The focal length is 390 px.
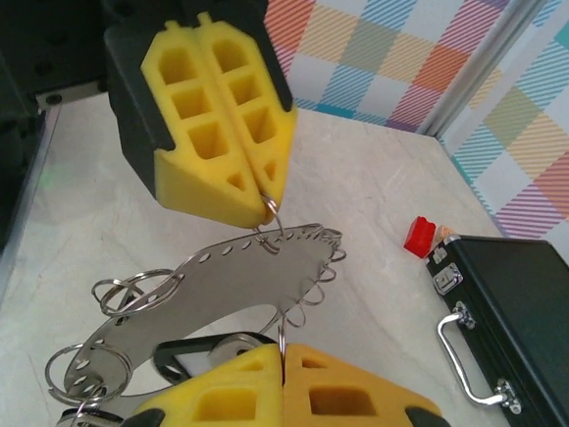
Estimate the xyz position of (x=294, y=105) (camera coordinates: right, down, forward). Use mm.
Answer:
(3, -36, 132)

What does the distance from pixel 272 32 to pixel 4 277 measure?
1.786 feet

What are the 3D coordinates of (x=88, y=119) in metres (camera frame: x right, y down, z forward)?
(-0.258, -0.124, 0.503)

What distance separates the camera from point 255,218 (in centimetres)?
12.6

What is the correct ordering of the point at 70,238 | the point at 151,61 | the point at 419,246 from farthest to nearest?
1. the point at 419,246
2. the point at 70,238
3. the point at 151,61

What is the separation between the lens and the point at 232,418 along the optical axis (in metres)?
0.072

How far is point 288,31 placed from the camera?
0.670m

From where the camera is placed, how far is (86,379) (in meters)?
0.124

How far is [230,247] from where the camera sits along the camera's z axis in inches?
5.05

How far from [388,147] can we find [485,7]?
301 millimetres

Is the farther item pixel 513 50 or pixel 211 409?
pixel 513 50

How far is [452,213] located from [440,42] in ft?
1.106

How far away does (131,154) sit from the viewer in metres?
0.141

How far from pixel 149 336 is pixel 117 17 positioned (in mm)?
101

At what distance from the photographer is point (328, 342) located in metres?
0.405

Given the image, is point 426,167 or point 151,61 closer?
point 151,61

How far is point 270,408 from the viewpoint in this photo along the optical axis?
6.3 cm
